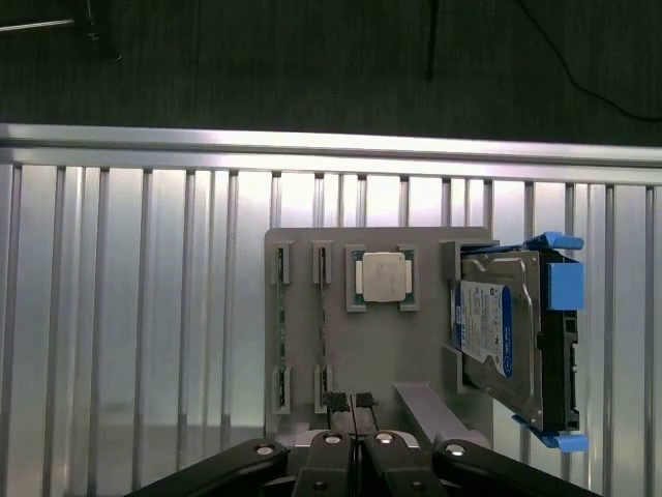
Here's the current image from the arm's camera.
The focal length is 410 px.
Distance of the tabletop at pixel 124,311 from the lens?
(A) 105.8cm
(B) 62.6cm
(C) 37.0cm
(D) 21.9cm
C
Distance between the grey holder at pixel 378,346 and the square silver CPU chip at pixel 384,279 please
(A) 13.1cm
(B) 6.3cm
B
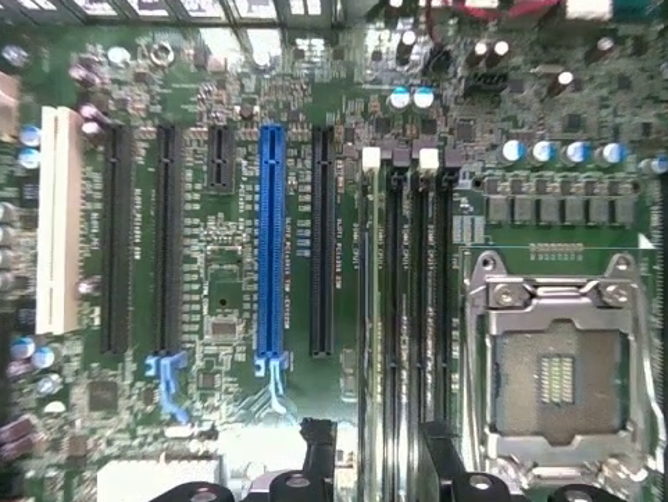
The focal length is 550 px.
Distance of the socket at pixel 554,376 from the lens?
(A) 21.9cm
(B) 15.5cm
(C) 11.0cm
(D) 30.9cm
A
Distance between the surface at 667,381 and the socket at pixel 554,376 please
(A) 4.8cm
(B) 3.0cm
A
